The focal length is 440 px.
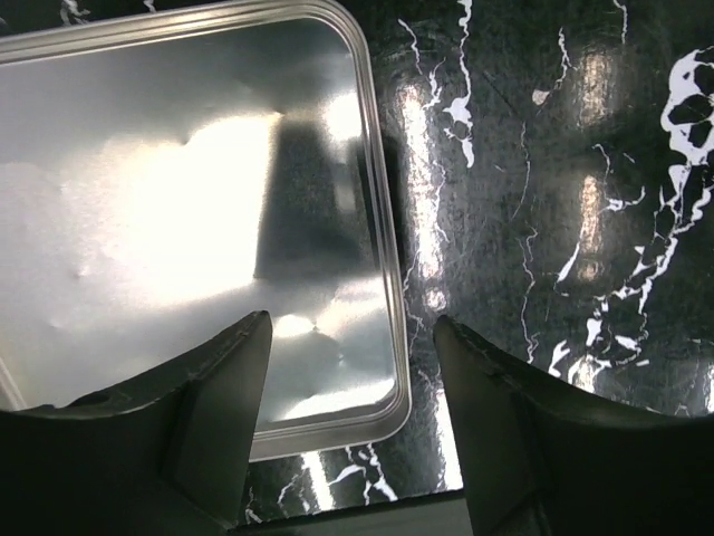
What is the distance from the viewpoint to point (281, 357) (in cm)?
19.8

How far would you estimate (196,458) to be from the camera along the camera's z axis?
0.08 m

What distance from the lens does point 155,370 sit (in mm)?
93

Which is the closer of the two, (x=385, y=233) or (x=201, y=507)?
(x=201, y=507)

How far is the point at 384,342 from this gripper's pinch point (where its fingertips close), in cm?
5.3

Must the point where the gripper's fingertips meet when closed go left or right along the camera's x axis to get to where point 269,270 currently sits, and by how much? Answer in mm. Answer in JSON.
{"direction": "left", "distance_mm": 35}

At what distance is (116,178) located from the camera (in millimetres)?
164

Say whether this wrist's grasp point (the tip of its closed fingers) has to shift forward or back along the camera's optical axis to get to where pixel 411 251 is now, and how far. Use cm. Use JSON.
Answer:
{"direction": "forward", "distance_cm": 3.4}

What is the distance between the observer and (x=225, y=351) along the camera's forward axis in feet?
0.35

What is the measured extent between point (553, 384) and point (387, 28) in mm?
130

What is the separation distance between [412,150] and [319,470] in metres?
0.17

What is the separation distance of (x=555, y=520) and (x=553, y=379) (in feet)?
0.10

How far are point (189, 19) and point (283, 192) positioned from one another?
0.217 ft

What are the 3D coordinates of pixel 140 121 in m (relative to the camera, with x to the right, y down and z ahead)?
(-0.080, -0.055, 0.157)

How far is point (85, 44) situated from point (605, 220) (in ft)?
0.69

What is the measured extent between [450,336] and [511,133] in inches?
3.38

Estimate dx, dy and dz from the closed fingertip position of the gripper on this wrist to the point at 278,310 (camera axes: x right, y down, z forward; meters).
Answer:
(-0.033, -0.002, 0.040)

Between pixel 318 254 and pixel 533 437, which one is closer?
pixel 533 437

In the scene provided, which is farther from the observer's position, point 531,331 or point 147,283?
point 531,331

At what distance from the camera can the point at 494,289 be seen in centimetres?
19.2

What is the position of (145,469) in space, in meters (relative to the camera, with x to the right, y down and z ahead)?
(-0.031, 0.029, 0.063)

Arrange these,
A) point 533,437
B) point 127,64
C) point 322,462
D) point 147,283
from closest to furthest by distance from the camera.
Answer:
point 533,437 → point 127,64 → point 147,283 → point 322,462

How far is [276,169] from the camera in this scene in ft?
0.55

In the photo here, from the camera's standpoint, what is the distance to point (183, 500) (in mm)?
78

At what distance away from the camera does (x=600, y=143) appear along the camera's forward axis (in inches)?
6.75

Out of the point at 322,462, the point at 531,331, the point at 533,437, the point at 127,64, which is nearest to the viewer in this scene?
the point at 533,437

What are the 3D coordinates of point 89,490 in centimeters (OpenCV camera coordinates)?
(-3.4, 2.8, 5.5)
